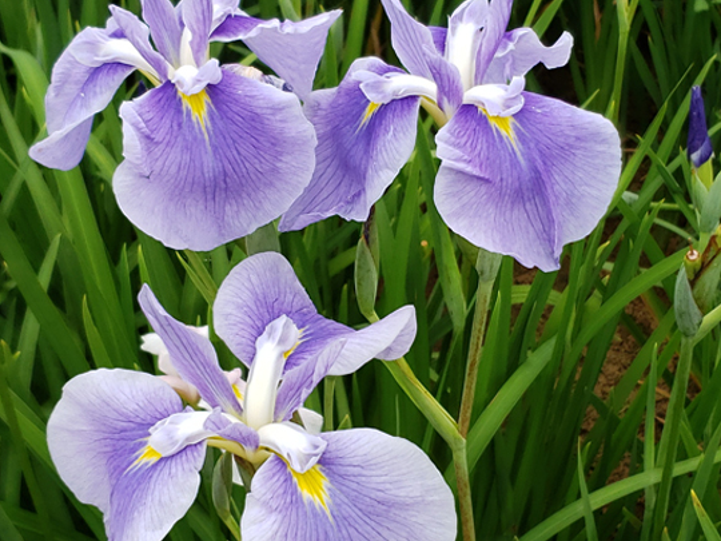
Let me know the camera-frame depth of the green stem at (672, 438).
The image puts the green stem at (672, 438) at a depth of 24 inches.

